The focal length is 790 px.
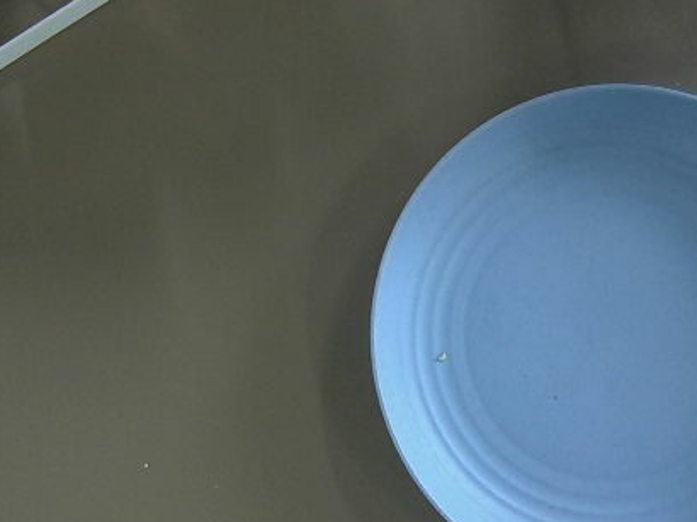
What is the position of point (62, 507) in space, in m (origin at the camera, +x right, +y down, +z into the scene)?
(-0.132, 0.113, 0.361)

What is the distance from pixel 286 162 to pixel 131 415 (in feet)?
0.459

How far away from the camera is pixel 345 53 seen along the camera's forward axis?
0.389 meters

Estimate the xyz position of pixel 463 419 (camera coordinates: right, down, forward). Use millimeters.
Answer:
(53, 73, 364)

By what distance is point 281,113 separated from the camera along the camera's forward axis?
38.5 cm

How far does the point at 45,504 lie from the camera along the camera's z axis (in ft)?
1.186

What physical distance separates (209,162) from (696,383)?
0.253 metres

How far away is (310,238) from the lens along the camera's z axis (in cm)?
37.8

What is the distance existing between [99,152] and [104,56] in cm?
4.7

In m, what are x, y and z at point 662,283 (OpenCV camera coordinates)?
(0.149, 0.011, 0.375)

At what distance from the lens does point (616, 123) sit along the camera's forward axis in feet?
1.215

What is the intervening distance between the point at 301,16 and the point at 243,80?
0.140 feet

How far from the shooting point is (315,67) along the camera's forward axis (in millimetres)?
388

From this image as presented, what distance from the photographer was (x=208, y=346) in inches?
14.62

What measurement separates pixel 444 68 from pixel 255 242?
12.5 cm

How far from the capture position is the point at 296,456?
36.5cm

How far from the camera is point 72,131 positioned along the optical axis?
0.383 m

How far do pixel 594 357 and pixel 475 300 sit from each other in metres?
0.062

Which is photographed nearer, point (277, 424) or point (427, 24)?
point (277, 424)

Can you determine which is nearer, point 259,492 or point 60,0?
point 259,492

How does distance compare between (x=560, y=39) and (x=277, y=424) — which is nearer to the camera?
(x=277, y=424)
